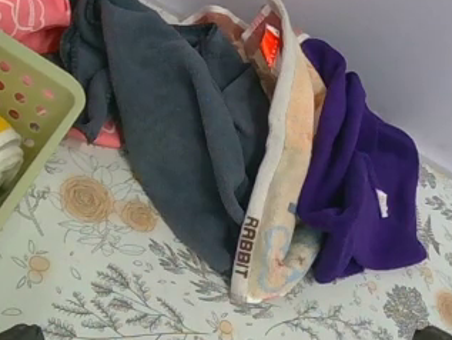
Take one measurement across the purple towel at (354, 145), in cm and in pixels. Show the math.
Physical size ≈ 18.8 cm
Opposite edges: (348, 72), (364, 268)
Size in the image = √((364 − 348)² + (268 − 72)²) = 197 px
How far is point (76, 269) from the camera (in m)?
0.412
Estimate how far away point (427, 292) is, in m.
0.582
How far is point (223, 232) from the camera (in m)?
0.460
